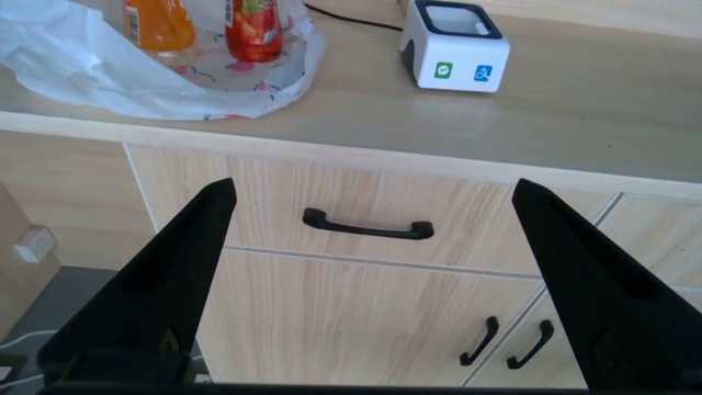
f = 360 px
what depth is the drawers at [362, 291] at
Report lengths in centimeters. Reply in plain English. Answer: Looking through the camera, the drawers at [362, 291] is about 44.2 centimeters away.
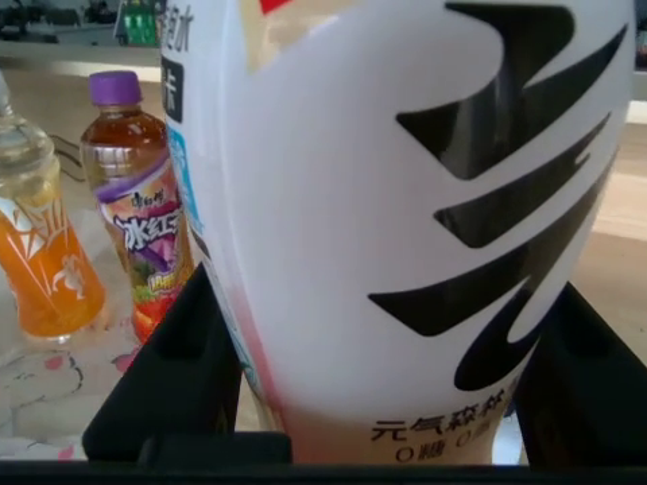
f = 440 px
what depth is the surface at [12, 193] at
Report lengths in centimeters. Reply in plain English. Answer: Looking through the camera, the surface at [12, 193] is about 30.7 centimeters away.
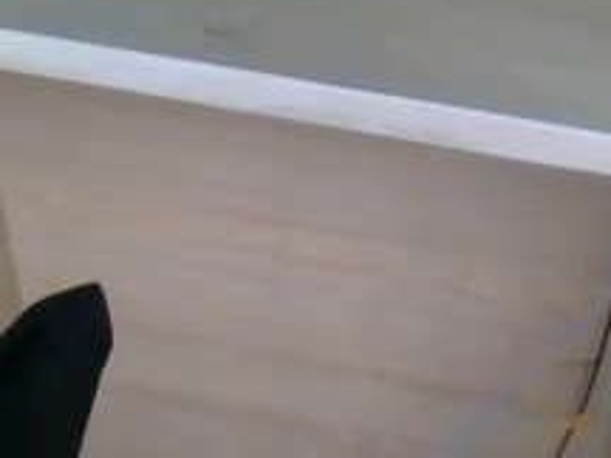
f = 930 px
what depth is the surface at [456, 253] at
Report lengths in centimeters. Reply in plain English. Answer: Looking through the camera, the surface at [456, 253] is about 95.8 centimeters away.
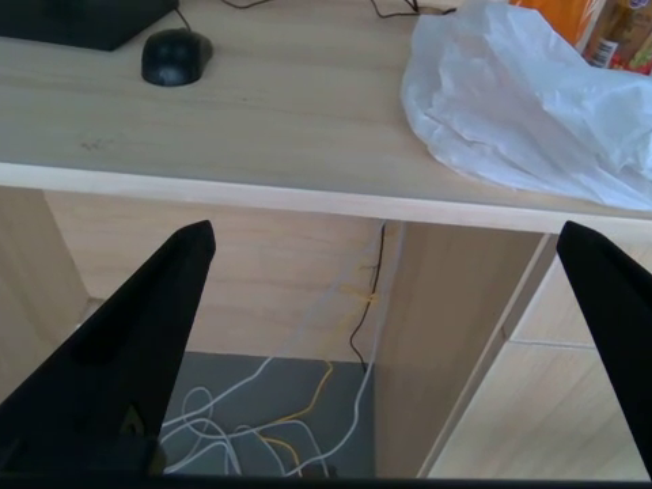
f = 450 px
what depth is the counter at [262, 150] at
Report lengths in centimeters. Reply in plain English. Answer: Looking through the camera, the counter at [262, 150] is about 33.3 centimeters away.
